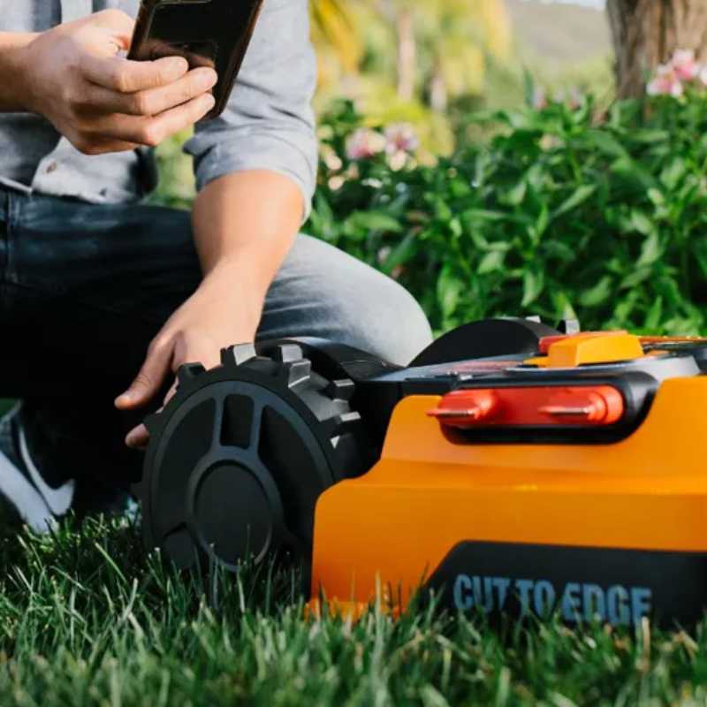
Question: What's the distance to the red latch from the camera position?
a. 0.536 m
b. 1.071 m
c. 0.269 m
Answer: b

Question: What is the depth value of the black wheel @ [250, 453]?
a. 1.169 m
b. 0.614 m
Answer: a

Question: What depth does the camera see the spot at pixel [285, 576] at?
a. 0.636 m
b. 1.166 m
Answer: b

Question: Could you estimate how far the spot at pixel [664, 510] is from the camera?
a. 1.027 m
b. 2.244 m
Answer: a

Question: Say how far the red latch @ [531, 406] is from the black wheel @ [250, 453].
a. 0.091 m
b. 0.188 m
c. 0.131 m
Answer: b

Question: Depth estimate for the spot at pixel [407, 537], please.
a. 2.401 m
b. 0.234 m
c. 1.105 m
d. 0.508 m
Answer: c

Question: Please determine how far apart the spot at pixel [407, 537] and the spot at pixel [531, 441] are.
a. 0.175 m
b. 0.351 m
c. 0.088 m
Answer: c

